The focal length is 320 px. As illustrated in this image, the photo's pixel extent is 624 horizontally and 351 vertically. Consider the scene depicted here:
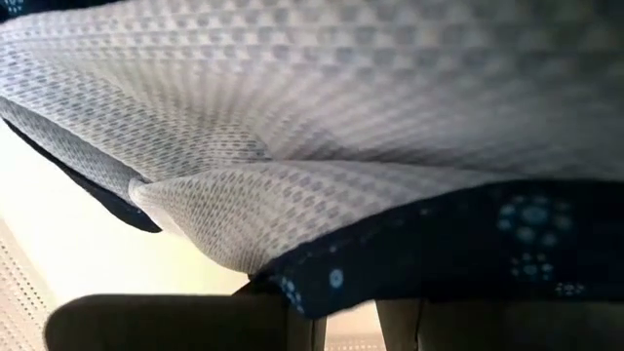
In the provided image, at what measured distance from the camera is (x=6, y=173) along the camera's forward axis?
16.3cm

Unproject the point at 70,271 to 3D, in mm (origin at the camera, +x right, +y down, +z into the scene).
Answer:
(-150, 57, 191)

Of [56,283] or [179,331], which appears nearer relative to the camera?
[179,331]

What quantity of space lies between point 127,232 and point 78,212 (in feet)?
0.091

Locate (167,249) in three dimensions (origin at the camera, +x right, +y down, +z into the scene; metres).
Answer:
(-0.085, 0.041, 0.180)

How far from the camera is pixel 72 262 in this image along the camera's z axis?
0.618 ft

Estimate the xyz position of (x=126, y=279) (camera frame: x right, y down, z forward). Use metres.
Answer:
(-0.116, 0.062, 0.191)

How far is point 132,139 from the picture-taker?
83 millimetres

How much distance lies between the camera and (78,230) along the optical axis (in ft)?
0.585

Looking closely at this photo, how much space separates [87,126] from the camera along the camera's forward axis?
82mm

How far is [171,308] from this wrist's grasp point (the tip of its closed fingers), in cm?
7.9

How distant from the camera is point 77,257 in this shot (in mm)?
186

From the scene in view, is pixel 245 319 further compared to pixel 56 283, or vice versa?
pixel 56 283

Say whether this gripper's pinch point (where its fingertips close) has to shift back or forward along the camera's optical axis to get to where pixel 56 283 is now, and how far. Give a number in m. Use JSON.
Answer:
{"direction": "forward", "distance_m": 0.086}

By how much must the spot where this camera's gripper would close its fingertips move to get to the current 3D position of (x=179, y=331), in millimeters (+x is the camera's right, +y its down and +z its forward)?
(-26, -1, -73)

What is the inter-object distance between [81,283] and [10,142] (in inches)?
3.61

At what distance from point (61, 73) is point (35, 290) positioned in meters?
0.188

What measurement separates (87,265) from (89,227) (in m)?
0.029

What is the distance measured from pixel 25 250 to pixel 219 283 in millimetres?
114

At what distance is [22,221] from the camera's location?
0.573ft

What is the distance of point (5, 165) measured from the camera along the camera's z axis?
0.161m

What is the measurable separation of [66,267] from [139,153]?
160 millimetres

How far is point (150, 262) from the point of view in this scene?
0.606 feet
